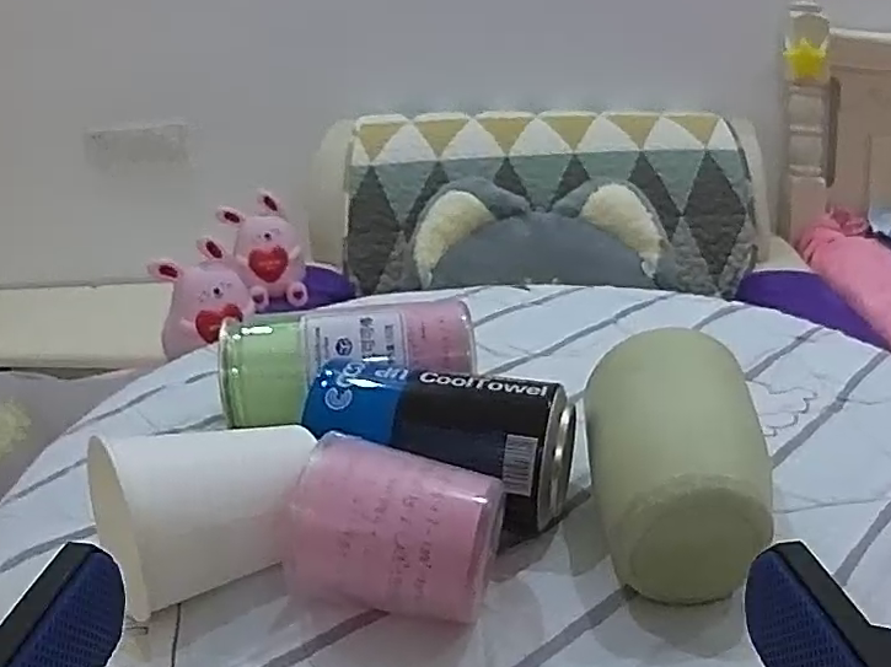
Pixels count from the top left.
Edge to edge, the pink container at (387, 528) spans 0.071 m.
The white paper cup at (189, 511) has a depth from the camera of 0.257 m.
